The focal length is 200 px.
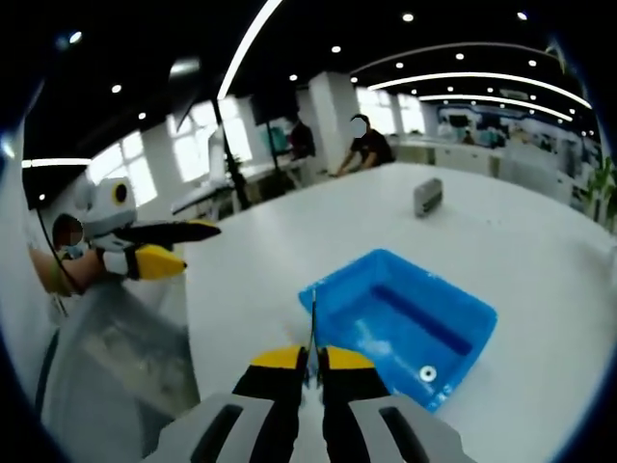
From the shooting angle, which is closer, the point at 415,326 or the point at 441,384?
the point at 441,384

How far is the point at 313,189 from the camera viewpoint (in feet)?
2.61

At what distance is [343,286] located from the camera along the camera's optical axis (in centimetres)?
23.1

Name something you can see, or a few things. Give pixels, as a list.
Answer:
- tweezers (312, 322)

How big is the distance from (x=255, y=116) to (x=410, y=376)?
2161 mm

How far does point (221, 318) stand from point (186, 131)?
13.251 ft

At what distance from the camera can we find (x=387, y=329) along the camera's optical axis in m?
0.20

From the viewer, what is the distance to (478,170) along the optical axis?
158.9 cm

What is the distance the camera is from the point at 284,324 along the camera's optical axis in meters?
0.24

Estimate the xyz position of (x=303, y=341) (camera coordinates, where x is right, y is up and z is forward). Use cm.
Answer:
(-0.9, -10.6, 21.2)

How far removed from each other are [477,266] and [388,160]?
7.066ft

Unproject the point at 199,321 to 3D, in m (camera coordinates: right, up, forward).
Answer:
(-0.172, -0.114, 0.265)

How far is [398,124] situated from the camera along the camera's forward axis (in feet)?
15.27

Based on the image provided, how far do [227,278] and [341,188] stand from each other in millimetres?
542

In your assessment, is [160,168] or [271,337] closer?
[271,337]

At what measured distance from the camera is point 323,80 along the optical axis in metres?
2.82

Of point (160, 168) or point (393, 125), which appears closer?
point (160, 168)

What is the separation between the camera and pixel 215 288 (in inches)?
13.18
